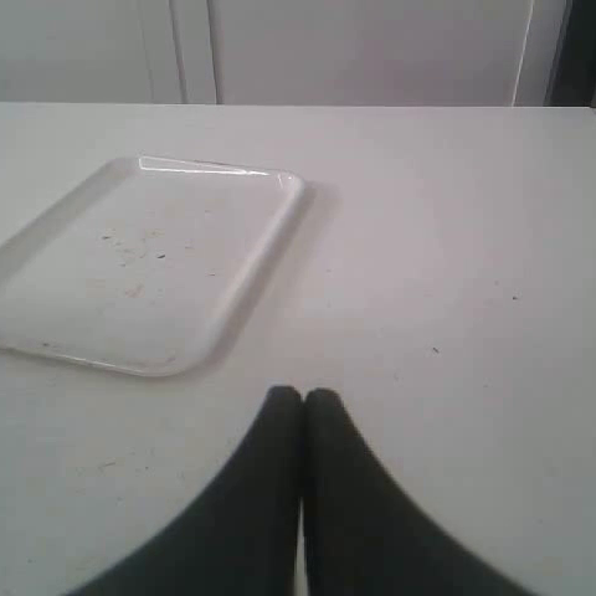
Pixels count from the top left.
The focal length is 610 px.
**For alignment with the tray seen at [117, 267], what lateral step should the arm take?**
Left by 130 mm.

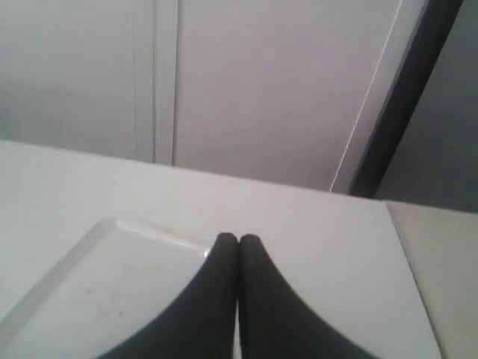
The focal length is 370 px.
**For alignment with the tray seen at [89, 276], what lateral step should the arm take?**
Left by 191 mm.

